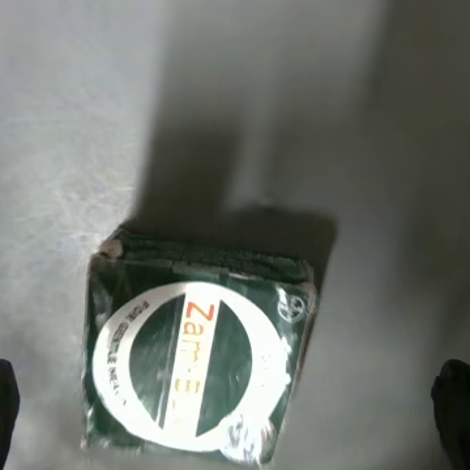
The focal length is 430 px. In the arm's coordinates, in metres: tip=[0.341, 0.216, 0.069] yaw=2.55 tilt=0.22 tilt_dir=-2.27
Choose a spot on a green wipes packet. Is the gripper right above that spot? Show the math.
Green wipes packet: at (200, 312)
Where the gripper would land: (216, 339)
Gap right in the image ≈ -0.004 m
Gap up in the image ≈ 0.008 m
Image right, in the arm's axes = (cos(yaw), sin(yaw)) = (cos(2.55), sin(2.55)) = (-0.830, 0.558)
Image up, in the arm's axes = (-sin(yaw), cos(yaw)) = (-0.558, -0.830)
Move = gap right × image right + gap up × image up = -0.004 × (-0.830, 0.558) + 0.008 × (-0.558, -0.830) = (-0.001, -0.009) m
New position = tip + move = (0.341, 0.216) + (-0.001, -0.009) = (0.340, 0.207) m
Distance to move = √((-0.001)² + (-0.009)²) = 0.009 m
Lined up (within 0.02 m)? 0.009 < 0.02, so yes
